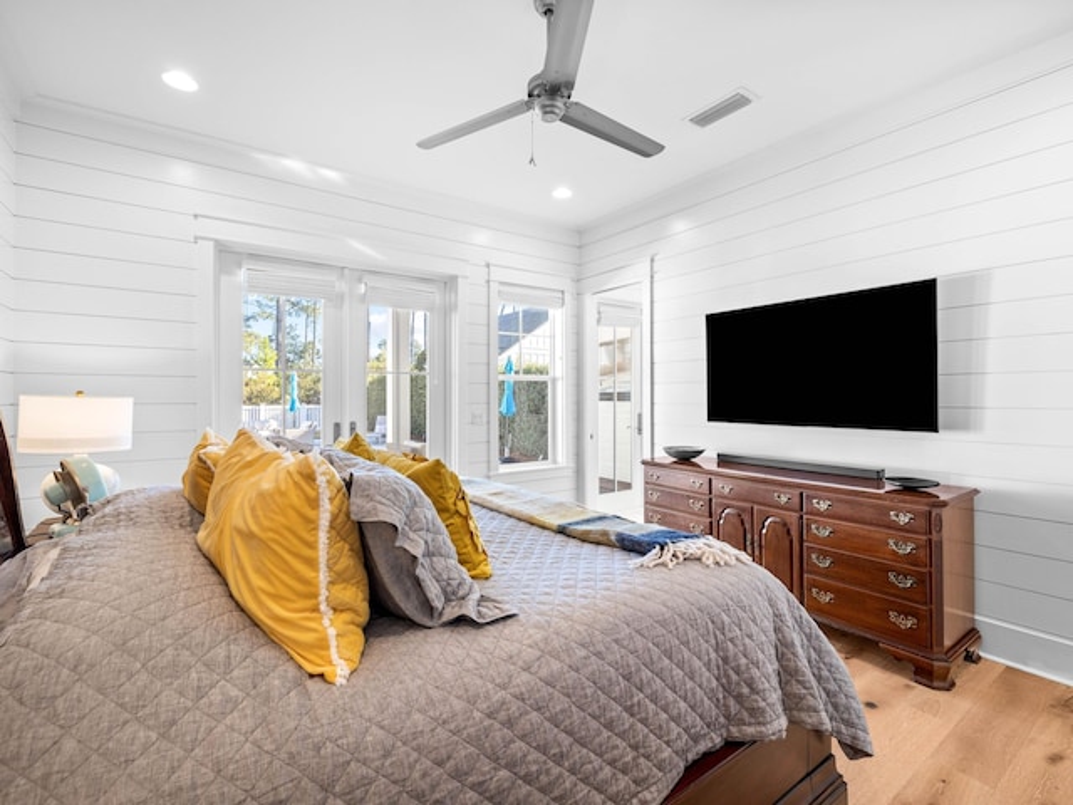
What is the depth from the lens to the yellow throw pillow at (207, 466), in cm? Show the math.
Edge pixels: (215, 432), (189, 505)
Actual size across the line of sight: about 22.7 cm
Size in pixels = sqrt((215 - 189)^2 + (505 - 432)^2) = 77 px
Focal length: about 560 px
Depth = focal length * actual size / size in pixels = 560 * 22.7 / 77 = 165.1 cm
